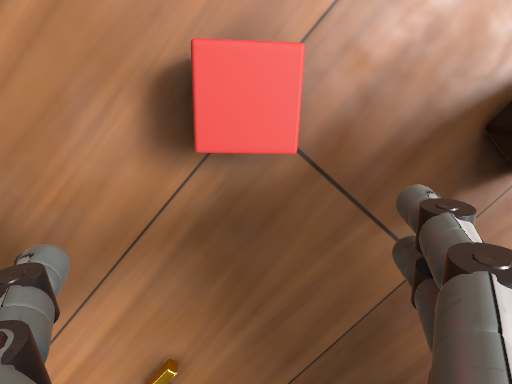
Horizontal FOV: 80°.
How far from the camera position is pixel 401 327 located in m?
0.26

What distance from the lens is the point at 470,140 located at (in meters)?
0.21

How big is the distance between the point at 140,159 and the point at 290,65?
0.11 meters

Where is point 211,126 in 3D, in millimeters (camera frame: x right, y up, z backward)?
(-21, 30, -142)

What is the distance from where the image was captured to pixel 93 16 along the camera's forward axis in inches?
6.59

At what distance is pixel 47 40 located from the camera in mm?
169

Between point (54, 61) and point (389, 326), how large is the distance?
303 millimetres

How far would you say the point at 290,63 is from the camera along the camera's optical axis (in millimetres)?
136

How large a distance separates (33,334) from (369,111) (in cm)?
19.5

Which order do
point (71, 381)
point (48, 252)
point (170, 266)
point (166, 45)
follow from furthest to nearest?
point (71, 381) → point (170, 266) → point (166, 45) → point (48, 252)

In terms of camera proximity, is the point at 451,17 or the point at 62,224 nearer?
the point at 451,17

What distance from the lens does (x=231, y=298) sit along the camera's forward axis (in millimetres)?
234

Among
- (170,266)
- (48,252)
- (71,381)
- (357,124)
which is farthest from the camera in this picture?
(71,381)

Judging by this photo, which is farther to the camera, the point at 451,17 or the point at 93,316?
the point at 93,316

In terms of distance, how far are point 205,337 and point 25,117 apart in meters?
0.20

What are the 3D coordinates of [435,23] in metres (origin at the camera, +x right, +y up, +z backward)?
(0.106, 0.100, -0.182)

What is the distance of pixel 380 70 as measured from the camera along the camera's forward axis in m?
0.19

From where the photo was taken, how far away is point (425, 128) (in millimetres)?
202

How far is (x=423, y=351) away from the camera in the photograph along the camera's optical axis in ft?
0.88

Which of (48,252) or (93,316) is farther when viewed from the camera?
(93,316)

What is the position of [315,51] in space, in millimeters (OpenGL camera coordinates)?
(35, 83, -182)

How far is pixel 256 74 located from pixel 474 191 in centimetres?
18.5

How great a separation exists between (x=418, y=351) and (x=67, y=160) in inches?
12.33
